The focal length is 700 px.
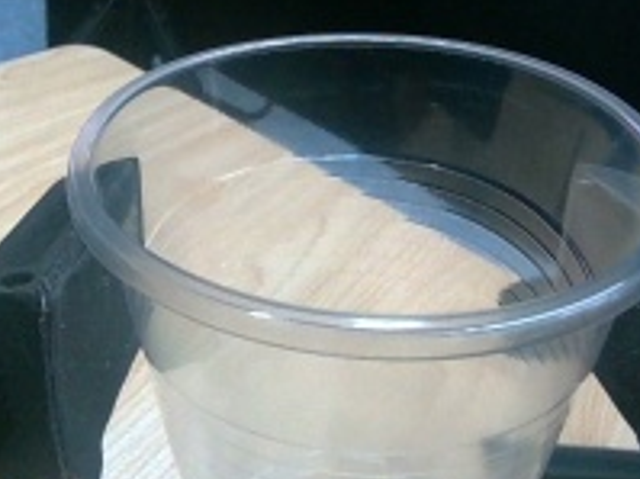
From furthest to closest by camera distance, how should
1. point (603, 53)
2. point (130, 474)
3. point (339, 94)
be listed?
point (603, 53) → point (130, 474) → point (339, 94)

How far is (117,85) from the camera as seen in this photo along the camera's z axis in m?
0.48

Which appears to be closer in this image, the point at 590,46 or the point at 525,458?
the point at 525,458

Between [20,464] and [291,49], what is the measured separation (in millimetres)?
77

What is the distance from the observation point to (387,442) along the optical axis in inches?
2.89

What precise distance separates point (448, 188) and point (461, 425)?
0.07 meters

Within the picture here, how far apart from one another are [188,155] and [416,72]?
0.144 feet

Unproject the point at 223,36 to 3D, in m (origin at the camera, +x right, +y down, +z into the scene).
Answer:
(-0.214, -0.447, 1.505)

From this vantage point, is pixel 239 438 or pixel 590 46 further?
pixel 590 46

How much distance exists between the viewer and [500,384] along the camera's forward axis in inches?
2.76

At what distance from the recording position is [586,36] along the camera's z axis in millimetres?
1043

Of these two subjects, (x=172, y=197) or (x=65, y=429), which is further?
(x=172, y=197)

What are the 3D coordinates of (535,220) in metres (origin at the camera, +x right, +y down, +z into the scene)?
(0.034, -0.003, 0.113)

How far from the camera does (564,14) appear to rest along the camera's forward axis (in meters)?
1.05

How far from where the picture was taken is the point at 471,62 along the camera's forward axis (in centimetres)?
11.5

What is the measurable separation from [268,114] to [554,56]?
3.485ft

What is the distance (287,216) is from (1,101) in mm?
360

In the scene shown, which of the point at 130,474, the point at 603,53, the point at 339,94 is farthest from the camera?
the point at 603,53

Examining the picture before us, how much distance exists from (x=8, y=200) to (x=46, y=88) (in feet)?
0.41

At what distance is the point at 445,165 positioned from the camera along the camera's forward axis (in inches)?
5.10

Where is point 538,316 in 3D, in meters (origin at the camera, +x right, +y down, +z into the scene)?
(0.020, 0.007, 0.065)

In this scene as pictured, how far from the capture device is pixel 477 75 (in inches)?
4.54

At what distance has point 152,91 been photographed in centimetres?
9.6
